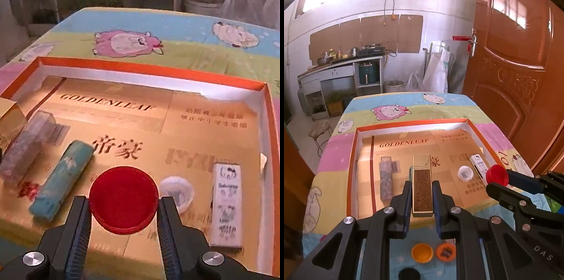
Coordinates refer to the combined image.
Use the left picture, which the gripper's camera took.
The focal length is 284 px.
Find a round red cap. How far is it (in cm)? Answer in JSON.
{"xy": [123, 196], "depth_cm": 12.3}
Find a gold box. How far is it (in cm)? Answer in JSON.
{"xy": [3, 115], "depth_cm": 15.2}
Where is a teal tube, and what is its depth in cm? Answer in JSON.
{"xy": [62, 180], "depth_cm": 23.8}
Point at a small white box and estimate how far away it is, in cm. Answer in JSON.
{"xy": [228, 205], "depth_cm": 21.0}
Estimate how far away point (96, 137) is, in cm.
28.4
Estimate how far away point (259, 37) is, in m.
0.467
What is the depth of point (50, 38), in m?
0.494
